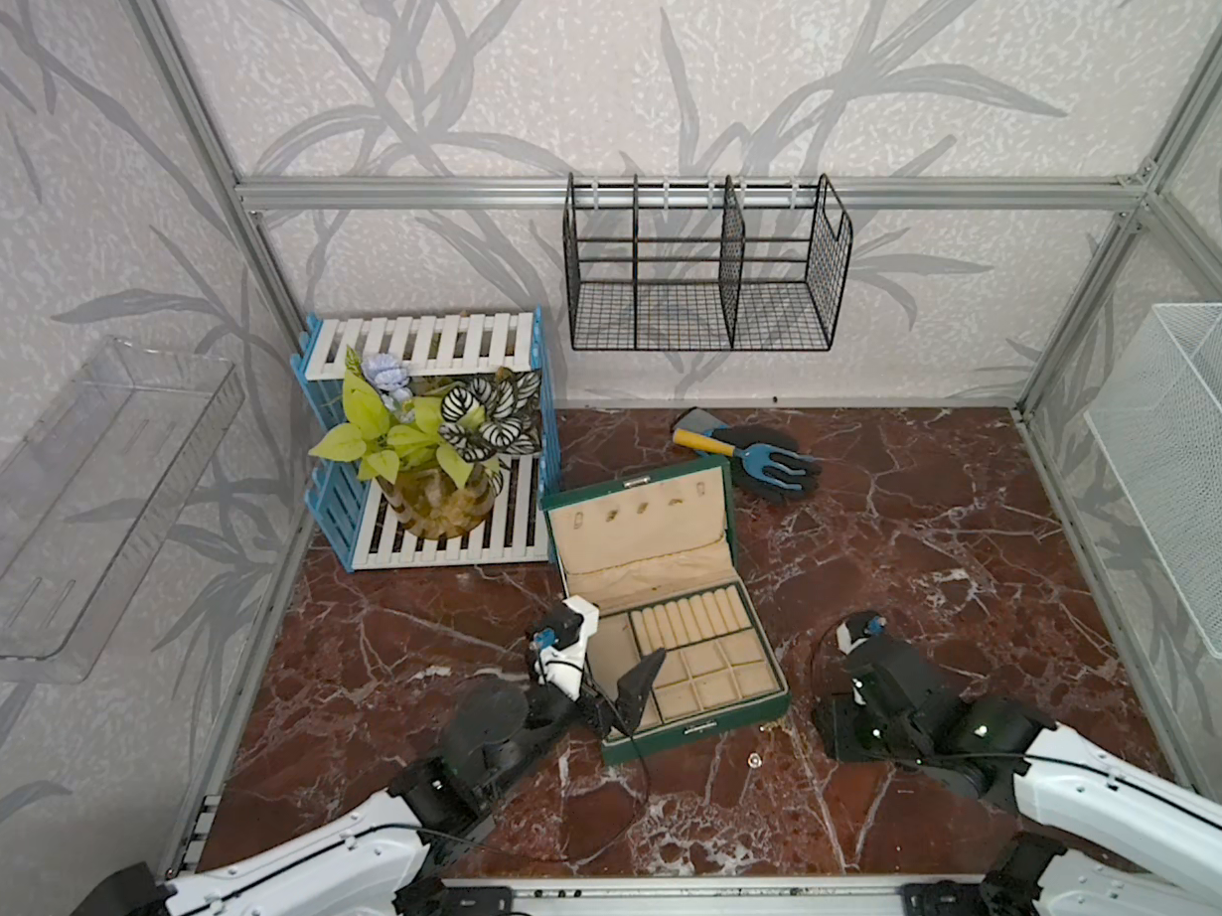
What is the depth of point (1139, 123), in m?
0.909
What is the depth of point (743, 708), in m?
0.848
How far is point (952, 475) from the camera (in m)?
1.146
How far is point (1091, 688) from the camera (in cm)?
92.3
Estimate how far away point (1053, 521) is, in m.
1.094
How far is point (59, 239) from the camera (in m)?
0.702
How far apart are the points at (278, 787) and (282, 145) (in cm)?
78.6
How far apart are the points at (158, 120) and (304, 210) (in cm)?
18.8
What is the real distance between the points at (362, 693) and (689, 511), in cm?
46.8
